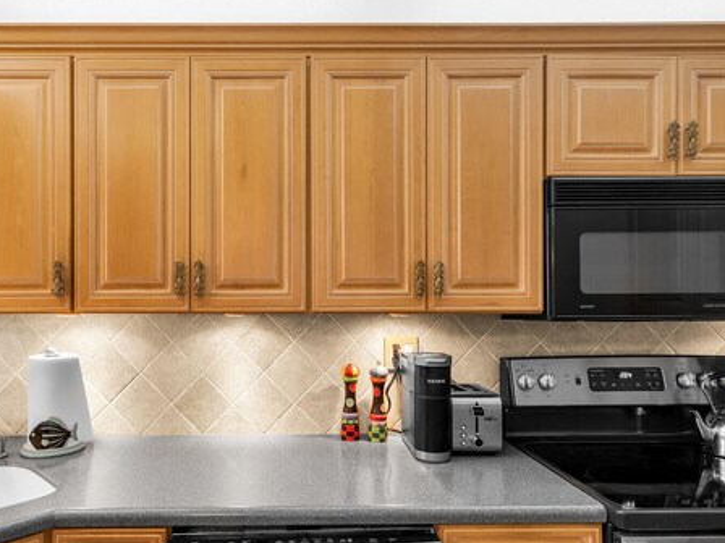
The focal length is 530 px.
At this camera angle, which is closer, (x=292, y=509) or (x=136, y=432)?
(x=292, y=509)

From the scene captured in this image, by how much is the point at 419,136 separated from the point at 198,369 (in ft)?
3.65

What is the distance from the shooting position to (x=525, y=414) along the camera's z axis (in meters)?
1.94

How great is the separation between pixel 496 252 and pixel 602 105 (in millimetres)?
566

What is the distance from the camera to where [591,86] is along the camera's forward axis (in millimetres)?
1795

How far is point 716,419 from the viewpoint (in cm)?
171

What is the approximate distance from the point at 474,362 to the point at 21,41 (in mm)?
1854

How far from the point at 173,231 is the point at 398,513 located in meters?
1.03

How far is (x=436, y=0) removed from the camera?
1909mm

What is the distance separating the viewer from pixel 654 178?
69.7 inches

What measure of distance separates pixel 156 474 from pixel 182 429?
424mm

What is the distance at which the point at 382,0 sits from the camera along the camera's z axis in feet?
6.18

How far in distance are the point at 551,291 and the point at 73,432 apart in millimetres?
1588

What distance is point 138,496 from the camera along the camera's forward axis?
1.27 m

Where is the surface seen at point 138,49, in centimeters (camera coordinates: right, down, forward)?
(-70, -69, 163)

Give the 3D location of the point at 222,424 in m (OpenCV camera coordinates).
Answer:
(-0.52, 0.56, 1.89)

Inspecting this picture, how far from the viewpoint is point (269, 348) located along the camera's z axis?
6.34ft

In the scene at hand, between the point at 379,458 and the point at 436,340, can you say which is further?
the point at 436,340

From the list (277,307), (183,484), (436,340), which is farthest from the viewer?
(436,340)

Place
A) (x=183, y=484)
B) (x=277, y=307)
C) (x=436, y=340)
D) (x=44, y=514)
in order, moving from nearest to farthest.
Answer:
(x=44, y=514) → (x=183, y=484) → (x=277, y=307) → (x=436, y=340)

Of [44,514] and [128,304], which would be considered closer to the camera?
[44,514]

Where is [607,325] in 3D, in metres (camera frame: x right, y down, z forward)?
(0.89, 0.21, 2.08)

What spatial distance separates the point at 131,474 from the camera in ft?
4.73
